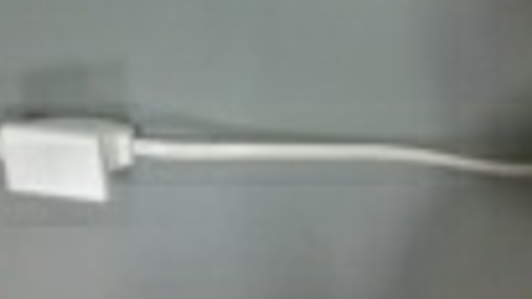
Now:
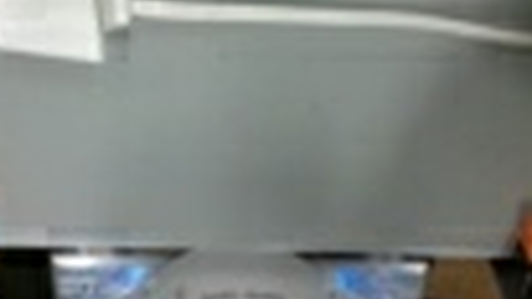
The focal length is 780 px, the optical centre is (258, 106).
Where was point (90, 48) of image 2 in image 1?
[96, 189]
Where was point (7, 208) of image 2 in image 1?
out of view
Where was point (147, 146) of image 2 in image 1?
[151, 276]
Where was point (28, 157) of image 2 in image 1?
[39, 289]
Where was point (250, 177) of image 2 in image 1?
out of view
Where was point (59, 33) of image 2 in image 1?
[67, 176]
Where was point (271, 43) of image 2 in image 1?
[264, 177]
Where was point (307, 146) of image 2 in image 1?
[303, 273]
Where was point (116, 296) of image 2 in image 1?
out of view
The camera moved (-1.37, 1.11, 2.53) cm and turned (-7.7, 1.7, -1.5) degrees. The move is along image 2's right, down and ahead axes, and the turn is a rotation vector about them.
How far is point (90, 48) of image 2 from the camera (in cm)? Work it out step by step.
In image 1: (96, 189)
Lens distortion: small
Corrected for the turn = (96, 189) rotated by (7.7, -1.7, 1.5) degrees = (72, 79)
Disparity in y = 79 - 48 = 31 px
Pixels from centre = 79 - 106 = -27 px
Depth = (focal length × move down - pixels from centre × move ahead) / disparity = (780 × 1.11 - (-27) × 2.53) / 31 = (865.8 - (-68.31)) / 31 = 934.11 / 31 = 30.1 cm
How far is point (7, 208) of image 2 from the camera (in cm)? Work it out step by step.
In image 1: out of view, so can't triangulate
Depth by eye ≈ 37.2 cm
